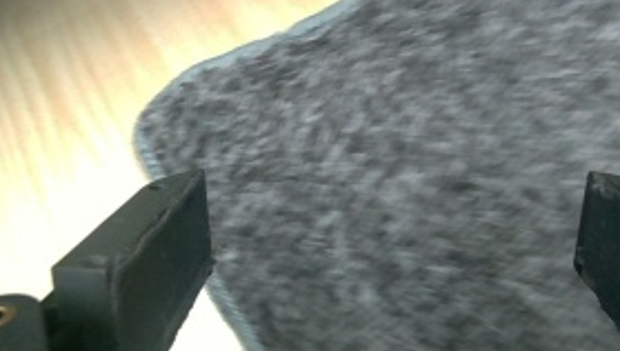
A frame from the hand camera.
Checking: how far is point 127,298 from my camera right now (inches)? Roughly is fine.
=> ~3 in
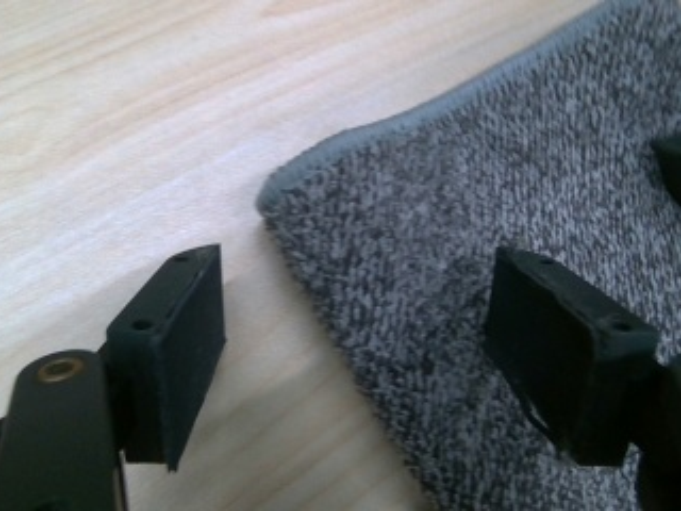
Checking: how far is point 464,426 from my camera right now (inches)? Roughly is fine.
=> ~4 in
